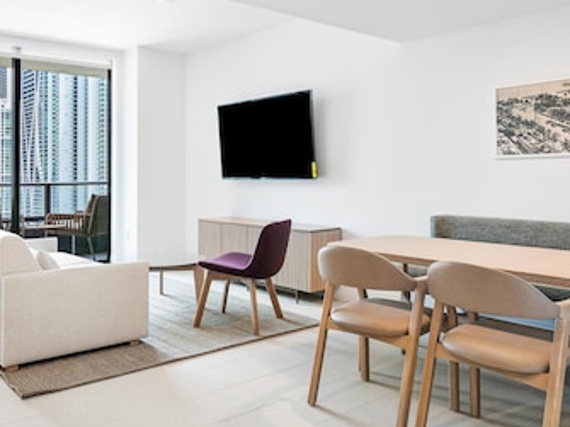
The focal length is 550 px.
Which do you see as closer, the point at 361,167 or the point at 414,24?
the point at 414,24

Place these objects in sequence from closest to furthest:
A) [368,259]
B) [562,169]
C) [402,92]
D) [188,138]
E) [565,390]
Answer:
[368,259]
[565,390]
[562,169]
[402,92]
[188,138]

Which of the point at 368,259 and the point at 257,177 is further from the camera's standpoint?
the point at 257,177

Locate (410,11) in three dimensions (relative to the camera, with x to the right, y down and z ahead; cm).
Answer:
(90, -147, 396)

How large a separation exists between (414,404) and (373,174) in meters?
2.57

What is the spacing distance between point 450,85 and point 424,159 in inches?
25.3

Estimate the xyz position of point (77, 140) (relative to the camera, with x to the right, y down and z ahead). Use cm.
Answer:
(-272, -96, 704)

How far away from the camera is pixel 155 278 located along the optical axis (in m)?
6.35

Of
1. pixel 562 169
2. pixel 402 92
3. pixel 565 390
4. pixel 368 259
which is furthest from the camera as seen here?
pixel 402 92

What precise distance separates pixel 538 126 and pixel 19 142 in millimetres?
5505

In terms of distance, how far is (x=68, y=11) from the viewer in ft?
16.8

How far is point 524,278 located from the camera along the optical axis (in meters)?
2.56

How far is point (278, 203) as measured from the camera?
6073mm

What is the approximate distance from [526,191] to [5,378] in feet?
12.3

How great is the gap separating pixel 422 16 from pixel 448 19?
245 millimetres

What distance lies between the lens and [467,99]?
14.8ft

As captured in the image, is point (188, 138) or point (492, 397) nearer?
point (492, 397)

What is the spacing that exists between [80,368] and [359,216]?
9.42 feet

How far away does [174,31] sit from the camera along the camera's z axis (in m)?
6.01

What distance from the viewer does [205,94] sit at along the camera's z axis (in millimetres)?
6883

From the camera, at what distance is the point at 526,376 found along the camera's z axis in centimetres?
231

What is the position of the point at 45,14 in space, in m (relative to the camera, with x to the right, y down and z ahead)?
(-2.36, -1.96, 5.18)

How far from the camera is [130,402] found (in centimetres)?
292
